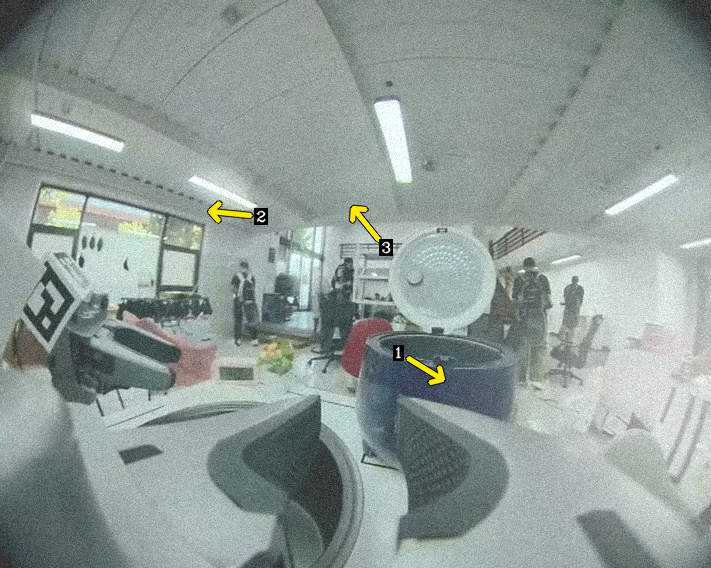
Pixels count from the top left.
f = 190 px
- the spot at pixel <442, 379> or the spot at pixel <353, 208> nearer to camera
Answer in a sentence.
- From the camera's viewpoint, the closer of the spot at pixel <442, 379> and the spot at pixel <353, 208> is the spot at pixel <442, 379>.
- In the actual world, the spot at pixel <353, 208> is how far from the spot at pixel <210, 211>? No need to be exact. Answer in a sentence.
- Between the spot at pixel <353, 208> and the spot at pixel <210, 211>, the distance is 316 cm.
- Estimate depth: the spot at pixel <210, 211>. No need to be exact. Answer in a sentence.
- The z-distance from the camera to the spot at pixel <210, 211> is 360 cm.
